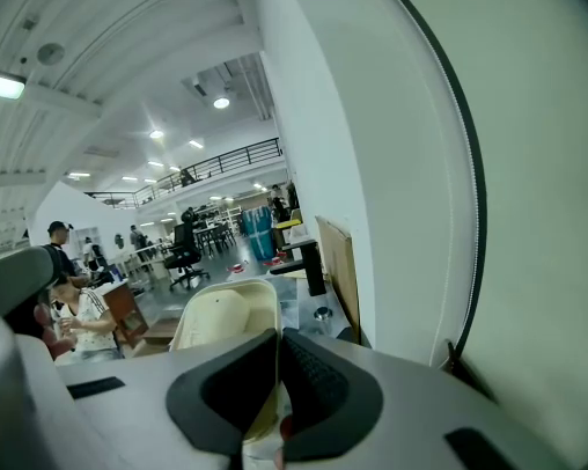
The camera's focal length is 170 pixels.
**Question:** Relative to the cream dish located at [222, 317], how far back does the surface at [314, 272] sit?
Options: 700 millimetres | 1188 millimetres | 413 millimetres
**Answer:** 413 millimetres

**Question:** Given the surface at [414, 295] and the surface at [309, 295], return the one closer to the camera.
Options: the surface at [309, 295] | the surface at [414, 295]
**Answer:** the surface at [414, 295]

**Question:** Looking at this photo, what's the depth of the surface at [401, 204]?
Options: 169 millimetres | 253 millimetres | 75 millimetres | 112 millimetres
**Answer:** 253 millimetres

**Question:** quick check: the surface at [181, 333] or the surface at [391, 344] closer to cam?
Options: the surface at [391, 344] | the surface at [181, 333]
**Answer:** the surface at [181, 333]

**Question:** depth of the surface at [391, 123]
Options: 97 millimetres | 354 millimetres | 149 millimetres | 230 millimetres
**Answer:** 230 millimetres

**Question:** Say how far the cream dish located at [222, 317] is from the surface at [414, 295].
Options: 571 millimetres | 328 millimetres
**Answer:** 328 millimetres

